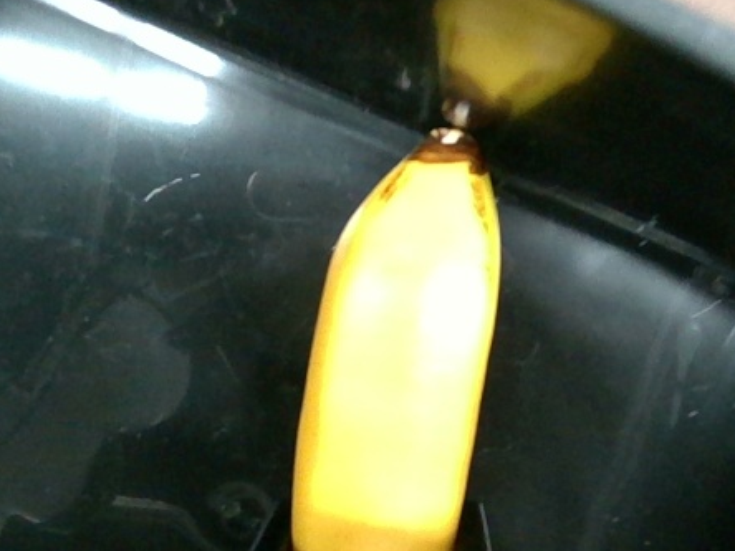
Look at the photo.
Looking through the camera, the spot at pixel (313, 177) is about 158 millimeters away.
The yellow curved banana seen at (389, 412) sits 121 millimeters from the camera.
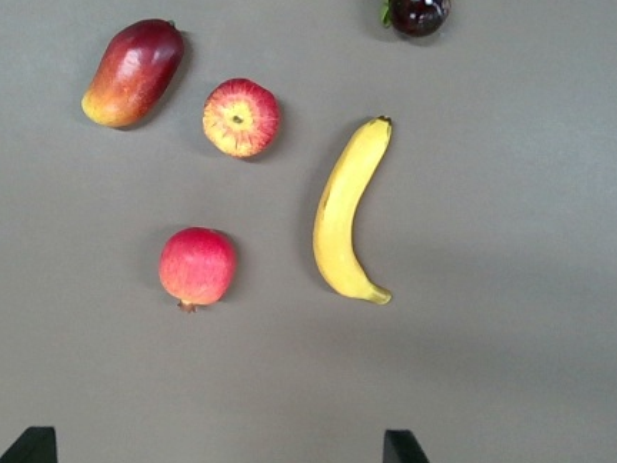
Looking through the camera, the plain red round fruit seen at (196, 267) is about 530 millimeters away.
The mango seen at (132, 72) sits 517 millimeters from the camera.
